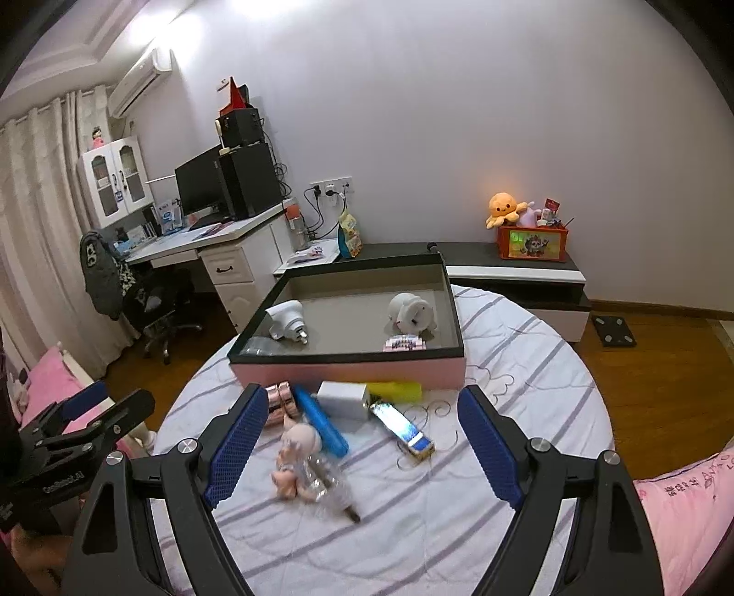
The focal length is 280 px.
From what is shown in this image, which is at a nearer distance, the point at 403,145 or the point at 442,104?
the point at 442,104

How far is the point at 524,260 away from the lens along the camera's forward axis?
110.9 cm

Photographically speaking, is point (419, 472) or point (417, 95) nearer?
point (419, 472)

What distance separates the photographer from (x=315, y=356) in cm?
29.5

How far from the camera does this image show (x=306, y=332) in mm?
413

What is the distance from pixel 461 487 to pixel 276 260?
138.0 centimetres

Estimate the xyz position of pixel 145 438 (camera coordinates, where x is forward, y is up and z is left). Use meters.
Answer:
(0.544, -0.339, 0.587)

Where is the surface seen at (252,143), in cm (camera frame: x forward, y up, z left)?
(117.3, 87.2, 55.8)

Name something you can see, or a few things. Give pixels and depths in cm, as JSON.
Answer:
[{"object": "pink box", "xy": [353, 367], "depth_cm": 29.2}, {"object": "plug adapter", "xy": [287, 323], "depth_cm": 39.2}]

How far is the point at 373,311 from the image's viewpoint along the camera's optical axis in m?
0.437

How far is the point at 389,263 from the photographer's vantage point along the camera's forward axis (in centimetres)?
47.1

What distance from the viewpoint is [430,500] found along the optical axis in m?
0.196

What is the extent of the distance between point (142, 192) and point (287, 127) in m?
1.539

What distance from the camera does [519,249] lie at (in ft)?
3.592

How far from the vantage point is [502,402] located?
260 millimetres

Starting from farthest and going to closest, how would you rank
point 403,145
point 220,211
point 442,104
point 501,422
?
point 220,211 → point 403,145 → point 442,104 → point 501,422

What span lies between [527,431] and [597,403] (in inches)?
3.86

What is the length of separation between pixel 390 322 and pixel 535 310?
945mm
